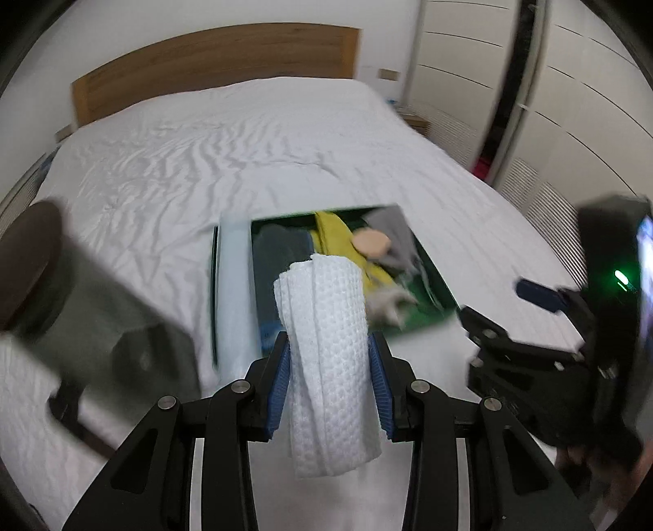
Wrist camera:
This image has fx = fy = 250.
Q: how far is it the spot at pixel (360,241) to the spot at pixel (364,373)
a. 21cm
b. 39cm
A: a
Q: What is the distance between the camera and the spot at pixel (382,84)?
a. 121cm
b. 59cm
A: a
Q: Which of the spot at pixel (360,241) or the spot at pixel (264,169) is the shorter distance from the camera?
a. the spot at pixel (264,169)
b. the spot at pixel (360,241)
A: b
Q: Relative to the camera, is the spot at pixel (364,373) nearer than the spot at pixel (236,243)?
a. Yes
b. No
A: a
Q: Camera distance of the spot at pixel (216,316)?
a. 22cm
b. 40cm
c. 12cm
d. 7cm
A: a
